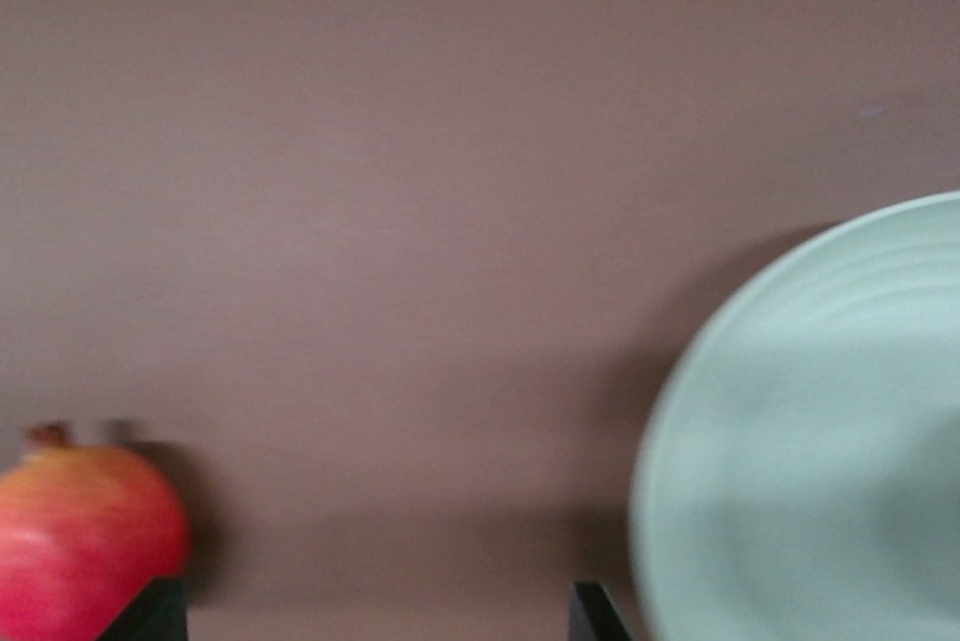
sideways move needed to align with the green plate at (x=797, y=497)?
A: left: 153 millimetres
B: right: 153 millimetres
B
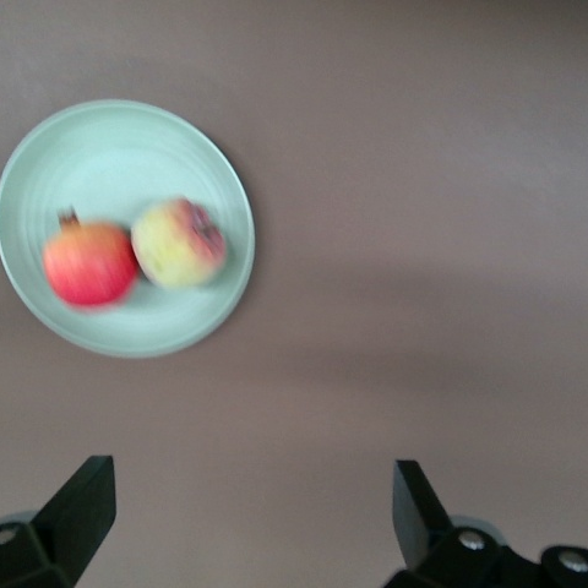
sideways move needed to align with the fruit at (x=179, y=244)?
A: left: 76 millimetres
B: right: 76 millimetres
A
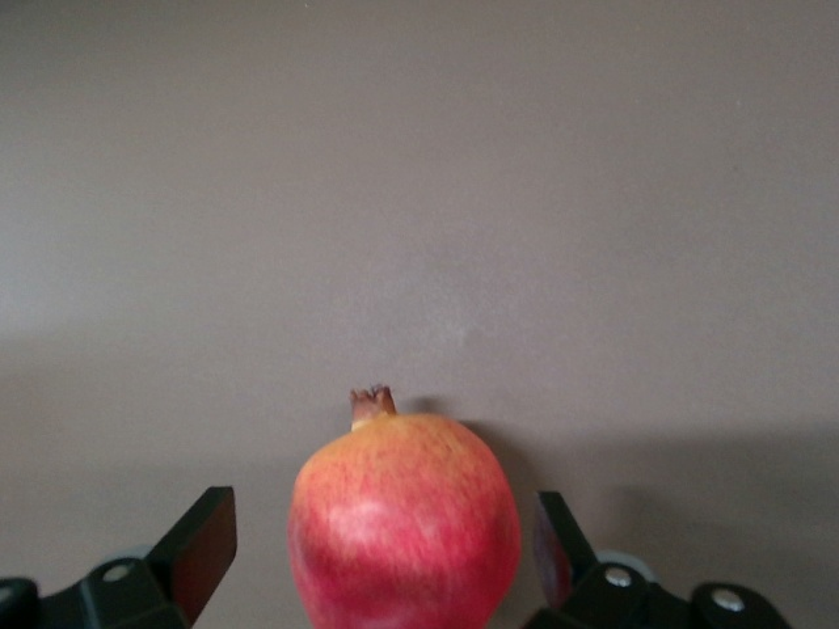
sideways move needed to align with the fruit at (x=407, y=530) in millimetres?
right: 6 millimetres
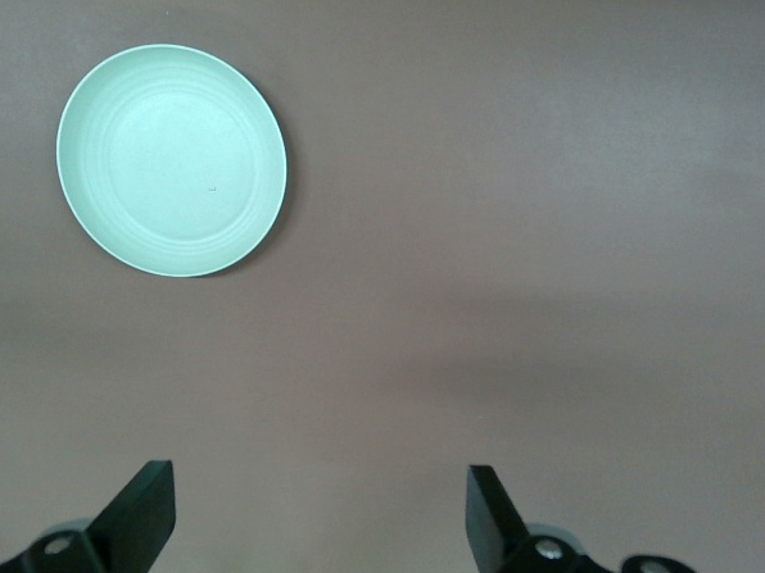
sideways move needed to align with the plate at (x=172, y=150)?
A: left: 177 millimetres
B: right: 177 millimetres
A
